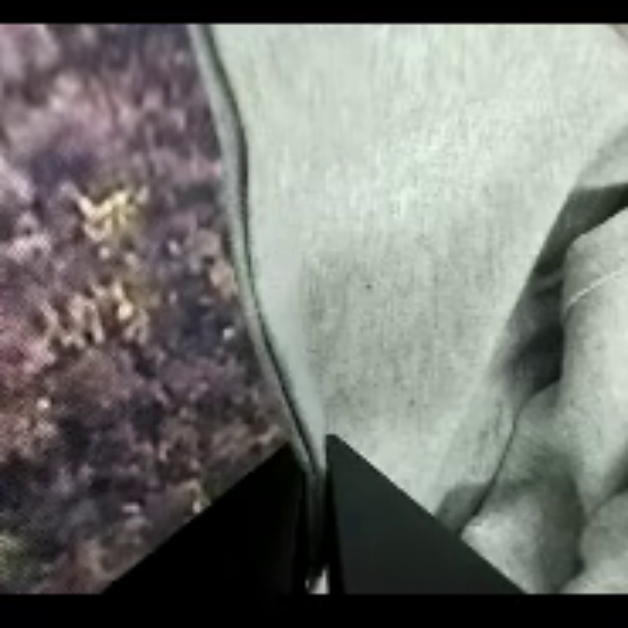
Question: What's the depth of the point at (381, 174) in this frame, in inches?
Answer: The camera is 7.2 in from the point at (381, 174).

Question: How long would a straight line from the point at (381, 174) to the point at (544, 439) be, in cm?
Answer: About 9.4 cm apart.

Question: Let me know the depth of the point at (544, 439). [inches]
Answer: 9.0 in, roughly.

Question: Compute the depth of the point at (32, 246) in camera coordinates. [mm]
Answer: The point at (32, 246) sits about 136 mm away.

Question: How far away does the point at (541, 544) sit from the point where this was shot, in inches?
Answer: 9.1 in or so.

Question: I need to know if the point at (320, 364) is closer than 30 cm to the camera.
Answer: Yes

